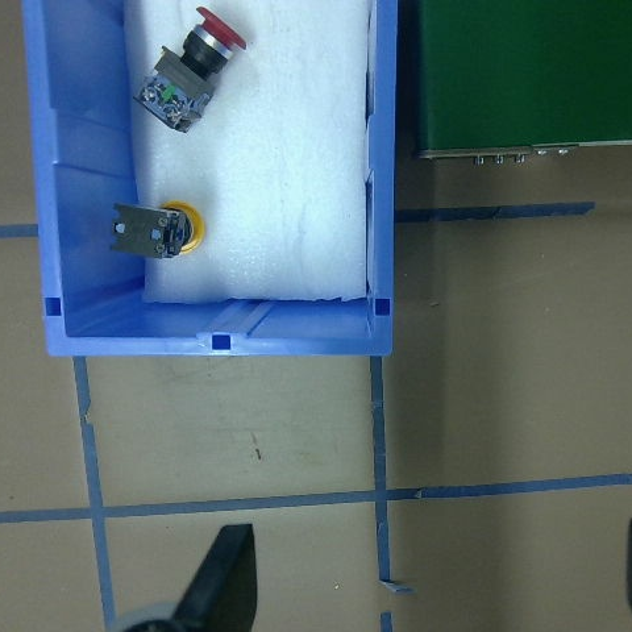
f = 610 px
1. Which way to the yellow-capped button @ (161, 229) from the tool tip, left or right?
left
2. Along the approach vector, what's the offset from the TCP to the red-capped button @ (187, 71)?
270 millimetres
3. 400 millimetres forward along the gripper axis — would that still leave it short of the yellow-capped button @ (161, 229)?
no
